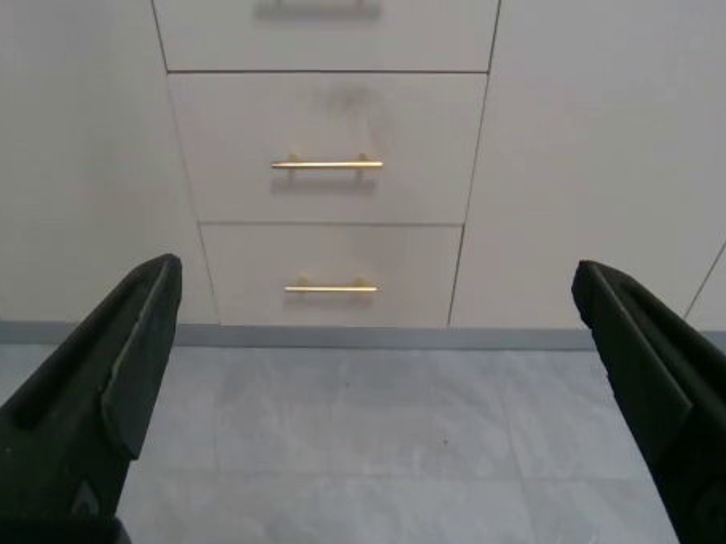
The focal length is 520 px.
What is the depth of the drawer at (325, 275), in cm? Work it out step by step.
Actual span: about 38.5 cm
Edges: (211, 275), (453, 275)
Apparent span = 453 - 211 = 242 px
Distance from the camera = focal length * actual span / apparent span = 520 * 38.5 / 242 = 82.7 cm
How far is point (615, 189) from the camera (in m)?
0.720
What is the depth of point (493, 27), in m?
0.586
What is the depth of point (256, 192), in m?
0.728
